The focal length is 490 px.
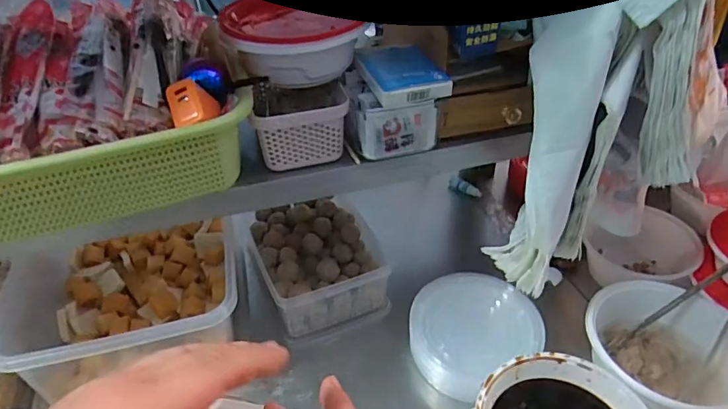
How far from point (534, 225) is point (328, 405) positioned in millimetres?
337

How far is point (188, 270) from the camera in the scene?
75.3 centimetres

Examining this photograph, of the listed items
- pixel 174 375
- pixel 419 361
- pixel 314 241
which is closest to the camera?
pixel 174 375

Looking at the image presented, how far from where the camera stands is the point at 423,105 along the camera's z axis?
538 mm

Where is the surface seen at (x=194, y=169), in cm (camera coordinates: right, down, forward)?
(-16.9, -3.5, 49.0)

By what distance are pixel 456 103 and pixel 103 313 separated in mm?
566

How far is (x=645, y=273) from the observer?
831mm

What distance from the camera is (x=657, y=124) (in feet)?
1.794

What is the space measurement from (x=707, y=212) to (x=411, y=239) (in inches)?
21.61

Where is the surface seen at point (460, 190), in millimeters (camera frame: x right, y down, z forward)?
(198, -29, 1012)

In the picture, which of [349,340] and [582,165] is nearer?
[582,165]

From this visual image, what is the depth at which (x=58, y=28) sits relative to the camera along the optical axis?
0.531m

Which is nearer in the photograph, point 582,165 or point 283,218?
point 582,165

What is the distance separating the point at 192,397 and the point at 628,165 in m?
0.596

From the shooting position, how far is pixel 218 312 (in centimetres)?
56.7

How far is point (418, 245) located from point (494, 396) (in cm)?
56.3

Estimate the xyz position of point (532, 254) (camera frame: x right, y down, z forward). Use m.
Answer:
(0.188, 0.056, 0.549)

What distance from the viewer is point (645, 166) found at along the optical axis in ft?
1.907

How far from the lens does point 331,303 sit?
0.685m

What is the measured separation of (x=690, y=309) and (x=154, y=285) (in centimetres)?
75.0

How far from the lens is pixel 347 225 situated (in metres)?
0.802

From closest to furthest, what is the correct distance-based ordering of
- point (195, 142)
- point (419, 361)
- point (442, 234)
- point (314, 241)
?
point (195, 142)
point (419, 361)
point (314, 241)
point (442, 234)

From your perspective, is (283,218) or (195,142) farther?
(283,218)
